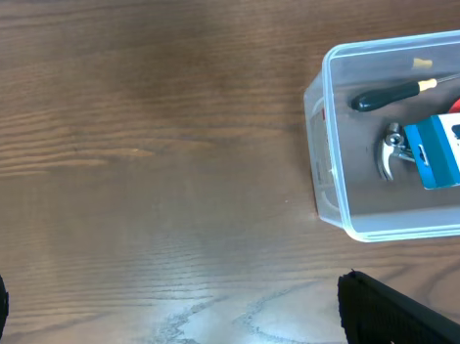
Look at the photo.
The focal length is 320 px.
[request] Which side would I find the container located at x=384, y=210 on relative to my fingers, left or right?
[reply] right
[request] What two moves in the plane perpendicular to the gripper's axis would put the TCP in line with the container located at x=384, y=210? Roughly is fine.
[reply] right: 241 mm, down: 133 mm
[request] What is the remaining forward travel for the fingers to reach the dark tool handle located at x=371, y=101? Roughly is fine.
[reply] 302 mm
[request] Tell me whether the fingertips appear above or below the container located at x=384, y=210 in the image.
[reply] below
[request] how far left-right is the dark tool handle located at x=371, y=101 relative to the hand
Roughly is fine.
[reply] right: 219 mm
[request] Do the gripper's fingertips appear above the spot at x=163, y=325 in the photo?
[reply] yes
